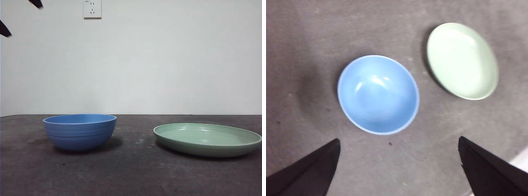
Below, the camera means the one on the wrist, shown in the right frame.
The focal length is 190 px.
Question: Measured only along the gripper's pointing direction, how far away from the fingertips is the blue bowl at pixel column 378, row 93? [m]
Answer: Something like 0.229m.

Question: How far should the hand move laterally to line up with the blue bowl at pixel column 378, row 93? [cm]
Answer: About 4.2cm left, I think.

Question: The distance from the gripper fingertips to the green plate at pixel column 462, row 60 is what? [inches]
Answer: I'd put it at 15.6in.

